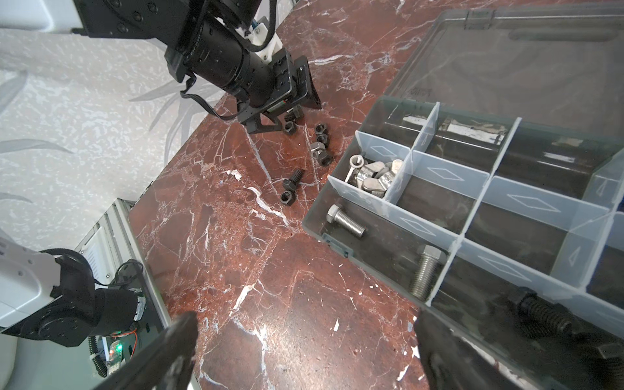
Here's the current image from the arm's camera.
the black screw at (x=292, y=180) offset from the gripper tips along pointing direction = 26.0 centimetres.
left or right from the fingertips to the black screw at (x=292, y=180) = Left.
